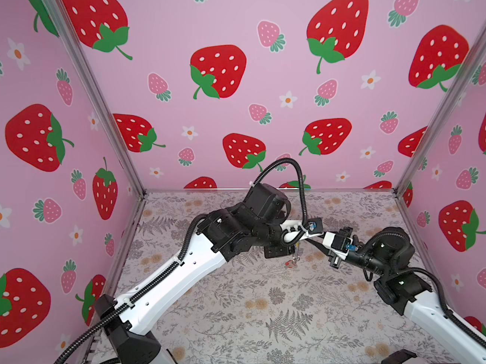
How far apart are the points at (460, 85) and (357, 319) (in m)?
0.83
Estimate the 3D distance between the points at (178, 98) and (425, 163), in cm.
99.0
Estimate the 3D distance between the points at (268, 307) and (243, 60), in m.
0.80
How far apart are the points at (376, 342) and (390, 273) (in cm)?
37.4
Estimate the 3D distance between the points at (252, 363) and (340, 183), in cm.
84.0
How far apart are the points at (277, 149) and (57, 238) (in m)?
0.81
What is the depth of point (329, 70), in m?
0.88
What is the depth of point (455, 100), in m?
0.92
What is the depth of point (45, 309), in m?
0.72
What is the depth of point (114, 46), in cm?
82.6
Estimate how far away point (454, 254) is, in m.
0.93
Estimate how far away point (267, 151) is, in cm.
112.9
